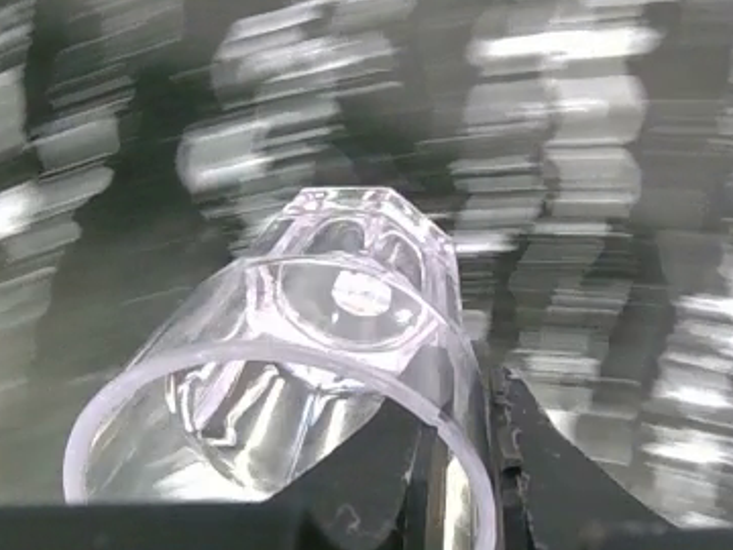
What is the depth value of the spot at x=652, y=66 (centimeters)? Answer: 39.4 cm
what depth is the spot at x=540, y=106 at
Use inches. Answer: 14.8 in
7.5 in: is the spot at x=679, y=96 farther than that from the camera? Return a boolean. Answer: True
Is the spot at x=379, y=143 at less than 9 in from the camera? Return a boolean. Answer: False
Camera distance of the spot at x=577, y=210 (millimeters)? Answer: 386 mm
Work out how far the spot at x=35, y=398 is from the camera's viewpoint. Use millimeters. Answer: 320 mm
